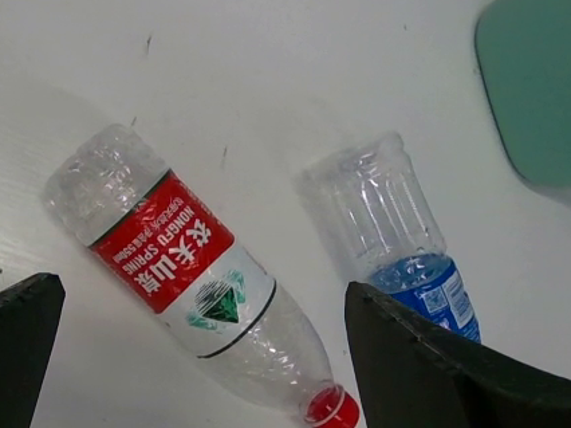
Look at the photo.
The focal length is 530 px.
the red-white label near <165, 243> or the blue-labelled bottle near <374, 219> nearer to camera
The red-white label sits closer.
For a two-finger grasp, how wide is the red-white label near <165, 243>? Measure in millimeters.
Roughly 56 millimeters.
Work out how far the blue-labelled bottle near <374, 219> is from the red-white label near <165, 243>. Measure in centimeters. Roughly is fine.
Estimated: 16 centimeters.
